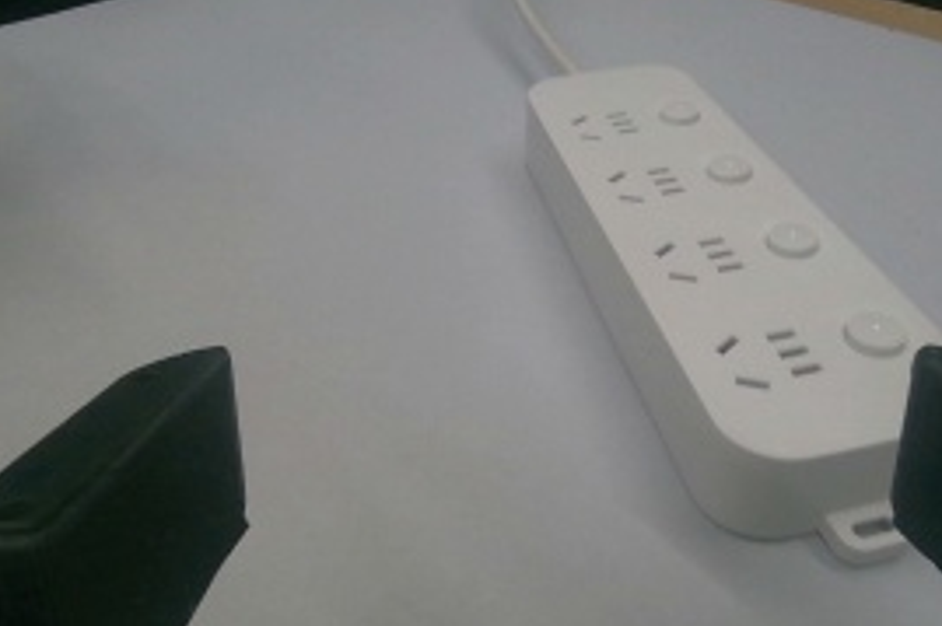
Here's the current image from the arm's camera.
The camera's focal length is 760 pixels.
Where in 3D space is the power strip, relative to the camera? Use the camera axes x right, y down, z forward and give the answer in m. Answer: [0.072, 0.000, 0.192]
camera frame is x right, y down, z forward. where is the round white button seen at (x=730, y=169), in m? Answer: [0.080, -0.053, 0.247]
